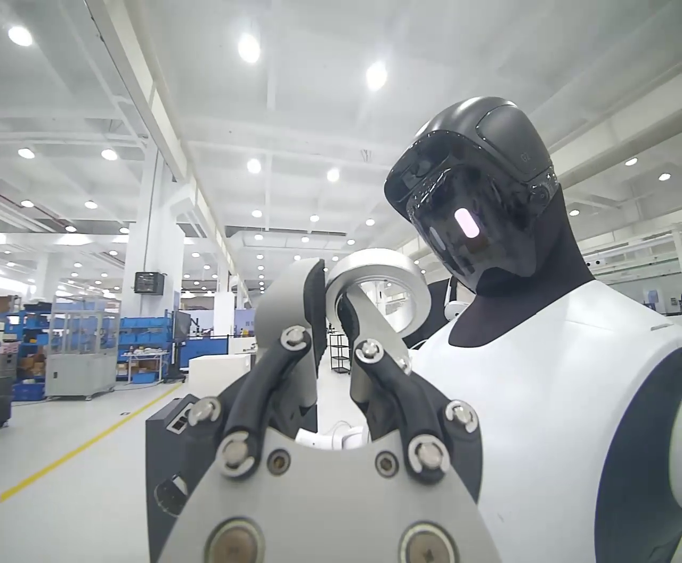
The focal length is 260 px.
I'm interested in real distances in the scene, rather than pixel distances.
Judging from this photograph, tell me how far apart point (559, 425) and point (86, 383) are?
21.563 feet

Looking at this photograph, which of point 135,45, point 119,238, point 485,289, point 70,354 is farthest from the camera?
point 119,238

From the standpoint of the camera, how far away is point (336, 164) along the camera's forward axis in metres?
5.39

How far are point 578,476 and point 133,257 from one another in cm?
682.7

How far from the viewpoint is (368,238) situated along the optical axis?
324.50 inches

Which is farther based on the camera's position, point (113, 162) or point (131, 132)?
point (113, 162)

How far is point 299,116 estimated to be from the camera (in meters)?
4.33

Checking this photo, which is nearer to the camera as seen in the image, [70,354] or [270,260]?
[70,354]

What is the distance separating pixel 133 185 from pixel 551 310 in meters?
7.13

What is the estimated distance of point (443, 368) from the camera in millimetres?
301

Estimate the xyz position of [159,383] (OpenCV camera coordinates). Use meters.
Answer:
(-4.070, 2.302, 5.787)

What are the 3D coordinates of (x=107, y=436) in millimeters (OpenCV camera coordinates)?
(-2726, 1829, 2873)

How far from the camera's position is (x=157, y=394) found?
4.93 metres

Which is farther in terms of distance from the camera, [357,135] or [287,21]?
[357,135]

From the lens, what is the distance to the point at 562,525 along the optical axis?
16.1 centimetres

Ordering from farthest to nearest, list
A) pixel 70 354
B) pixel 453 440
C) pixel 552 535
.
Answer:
pixel 70 354 > pixel 552 535 > pixel 453 440

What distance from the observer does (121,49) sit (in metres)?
2.68

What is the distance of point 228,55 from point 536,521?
4934 mm

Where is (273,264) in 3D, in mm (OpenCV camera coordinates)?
(-1948, -674, 8409)

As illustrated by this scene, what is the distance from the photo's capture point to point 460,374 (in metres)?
0.27

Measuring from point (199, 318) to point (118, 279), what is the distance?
222.2cm

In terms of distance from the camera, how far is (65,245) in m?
5.81

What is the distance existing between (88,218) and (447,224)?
26.727 ft
